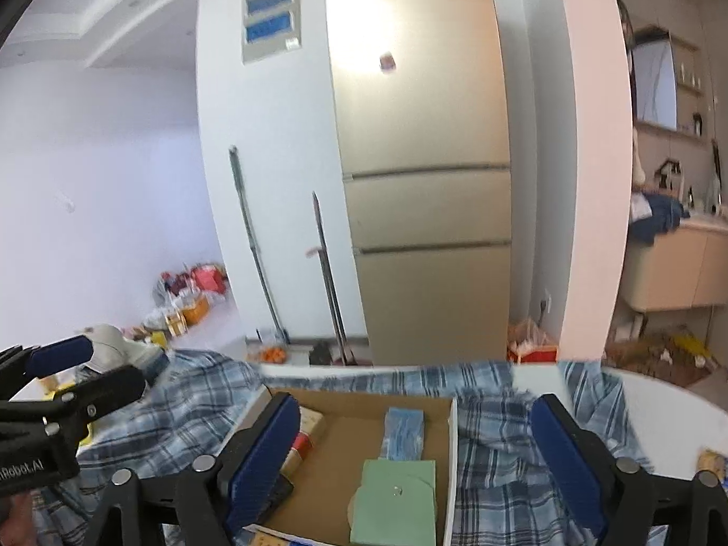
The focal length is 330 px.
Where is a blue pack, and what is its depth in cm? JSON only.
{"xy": [405, 433], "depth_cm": 32.3}
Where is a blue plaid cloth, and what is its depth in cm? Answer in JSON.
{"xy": [515, 516], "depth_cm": 24.4}
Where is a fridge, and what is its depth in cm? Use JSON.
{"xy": [425, 166], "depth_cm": 91.2}
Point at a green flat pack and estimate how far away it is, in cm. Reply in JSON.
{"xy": [396, 505], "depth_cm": 24.5}
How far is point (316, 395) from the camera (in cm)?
37.2
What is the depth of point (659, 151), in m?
1.173
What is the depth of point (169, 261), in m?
2.470
